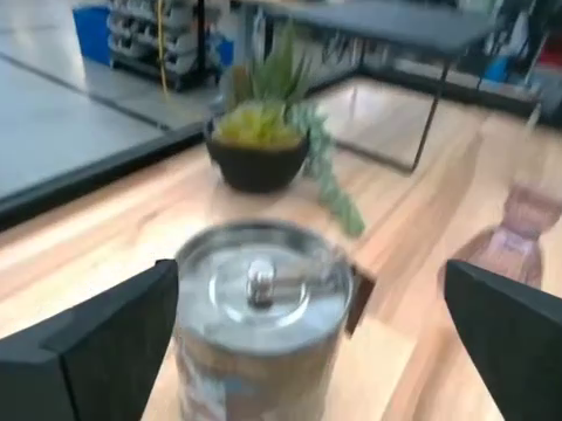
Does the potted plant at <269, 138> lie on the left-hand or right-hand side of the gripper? left
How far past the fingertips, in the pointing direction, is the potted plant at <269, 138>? 229 millimetres
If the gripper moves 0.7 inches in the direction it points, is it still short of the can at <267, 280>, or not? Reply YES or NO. YES
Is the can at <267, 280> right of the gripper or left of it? left
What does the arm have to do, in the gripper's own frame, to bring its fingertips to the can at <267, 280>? 16 millimetres left, then 25 millimetres down, then 44 millimetres forward
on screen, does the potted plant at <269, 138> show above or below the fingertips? above
